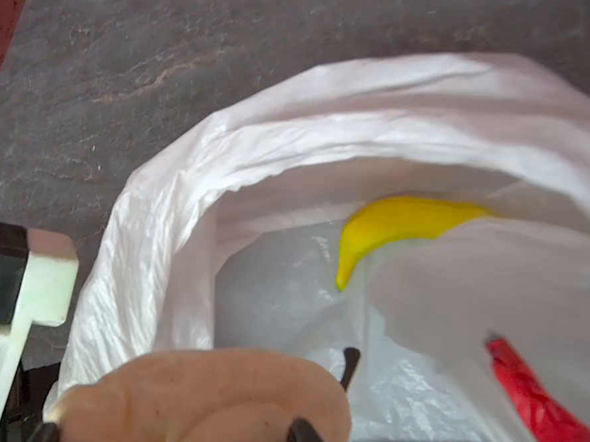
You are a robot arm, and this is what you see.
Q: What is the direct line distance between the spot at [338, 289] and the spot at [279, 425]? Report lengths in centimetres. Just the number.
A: 31.1
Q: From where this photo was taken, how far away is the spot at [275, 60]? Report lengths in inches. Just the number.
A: 19.1
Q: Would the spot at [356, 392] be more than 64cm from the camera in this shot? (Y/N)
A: N
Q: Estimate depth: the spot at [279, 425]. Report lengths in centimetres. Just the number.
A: 8.9
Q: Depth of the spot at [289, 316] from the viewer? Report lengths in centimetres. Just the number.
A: 40.7
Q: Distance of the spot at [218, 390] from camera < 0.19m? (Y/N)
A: Y
